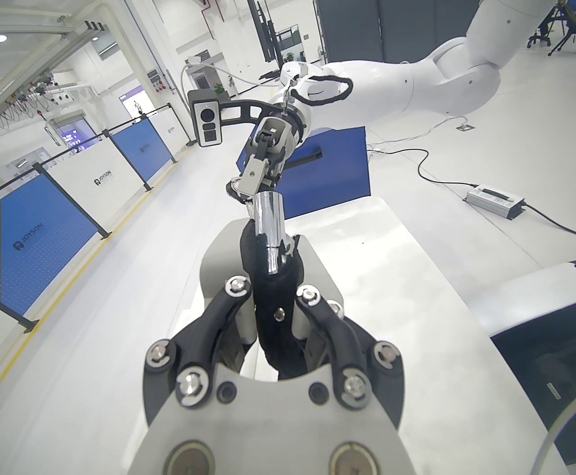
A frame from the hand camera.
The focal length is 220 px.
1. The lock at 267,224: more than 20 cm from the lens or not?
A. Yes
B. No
B.
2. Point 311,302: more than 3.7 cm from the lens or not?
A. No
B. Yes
B.
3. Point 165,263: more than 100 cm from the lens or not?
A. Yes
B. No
A.
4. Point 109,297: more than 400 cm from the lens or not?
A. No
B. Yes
A.
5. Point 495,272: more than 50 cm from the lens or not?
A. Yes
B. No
A.
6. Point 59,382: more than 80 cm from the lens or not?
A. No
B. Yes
B.
